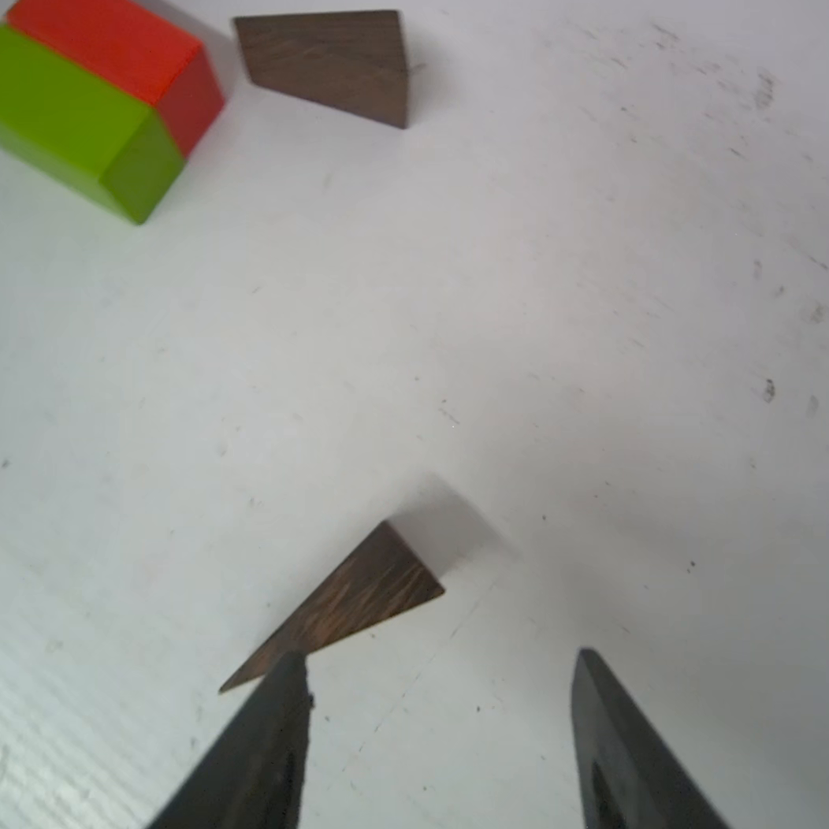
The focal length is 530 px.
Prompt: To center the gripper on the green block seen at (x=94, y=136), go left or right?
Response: Easy: left.

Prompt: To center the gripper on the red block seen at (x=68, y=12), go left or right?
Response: Easy: left.

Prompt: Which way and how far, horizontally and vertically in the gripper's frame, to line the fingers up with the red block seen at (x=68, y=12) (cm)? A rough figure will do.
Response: The gripper should go 12 cm left and 11 cm up.

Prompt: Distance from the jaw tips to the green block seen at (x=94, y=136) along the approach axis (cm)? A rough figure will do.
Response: Around 12 cm forward.

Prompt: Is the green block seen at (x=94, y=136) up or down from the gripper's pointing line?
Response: The gripper should go up.

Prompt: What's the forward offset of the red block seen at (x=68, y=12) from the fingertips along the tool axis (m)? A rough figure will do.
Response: Roughly 0.15 m ahead of the tips.

